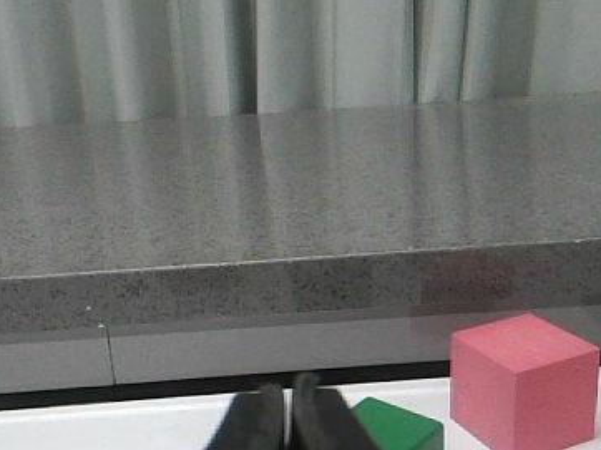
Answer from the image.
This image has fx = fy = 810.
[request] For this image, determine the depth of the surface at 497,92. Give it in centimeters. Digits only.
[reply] 118.7
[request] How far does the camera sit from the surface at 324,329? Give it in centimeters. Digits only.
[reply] 55.7
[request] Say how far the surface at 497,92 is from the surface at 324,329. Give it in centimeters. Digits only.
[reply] 73.2
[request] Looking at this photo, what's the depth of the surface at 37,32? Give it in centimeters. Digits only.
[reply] 112.4
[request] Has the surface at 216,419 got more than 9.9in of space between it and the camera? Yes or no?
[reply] Yes
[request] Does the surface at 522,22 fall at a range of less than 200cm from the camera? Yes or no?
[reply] Yes
